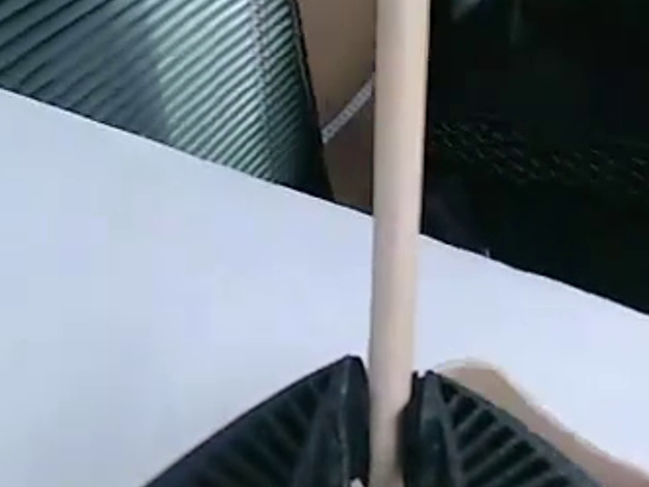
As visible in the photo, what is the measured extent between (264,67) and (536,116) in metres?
0.59

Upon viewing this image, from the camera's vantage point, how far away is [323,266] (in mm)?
496

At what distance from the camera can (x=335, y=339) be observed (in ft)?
1.51

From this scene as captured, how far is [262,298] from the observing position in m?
0.48

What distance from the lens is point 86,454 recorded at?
0.42 metres

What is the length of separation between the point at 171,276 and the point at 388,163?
385 millimetres

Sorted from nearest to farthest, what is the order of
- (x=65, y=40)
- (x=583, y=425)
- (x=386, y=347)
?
(x=386, y=347), (x=583, y=425), (x=65, y=40)

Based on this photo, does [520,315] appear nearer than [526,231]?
Yes

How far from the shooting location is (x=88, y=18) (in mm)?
954

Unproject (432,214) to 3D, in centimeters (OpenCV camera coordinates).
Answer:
(10.7, -2.9, 86.9)

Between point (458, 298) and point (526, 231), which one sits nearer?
point (458, 298)

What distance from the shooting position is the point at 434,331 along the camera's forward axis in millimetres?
456

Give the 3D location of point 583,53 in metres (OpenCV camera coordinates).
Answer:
(0.189, -0.139, 0.628)

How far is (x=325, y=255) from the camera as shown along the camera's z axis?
50.2 cm

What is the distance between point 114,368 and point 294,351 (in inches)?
3.51

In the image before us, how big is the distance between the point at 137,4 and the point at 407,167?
0.94 meters

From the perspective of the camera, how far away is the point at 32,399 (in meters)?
0.45

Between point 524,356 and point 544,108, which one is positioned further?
point 544,108

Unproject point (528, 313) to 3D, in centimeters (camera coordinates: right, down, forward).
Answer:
(10.9, 3.8, 46.0)

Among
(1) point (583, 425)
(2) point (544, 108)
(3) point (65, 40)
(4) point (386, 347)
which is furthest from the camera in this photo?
(3) point (65, 40)

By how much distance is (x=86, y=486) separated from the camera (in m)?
0.41

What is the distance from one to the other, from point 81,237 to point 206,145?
0.66 m

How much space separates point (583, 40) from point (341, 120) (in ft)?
2.44
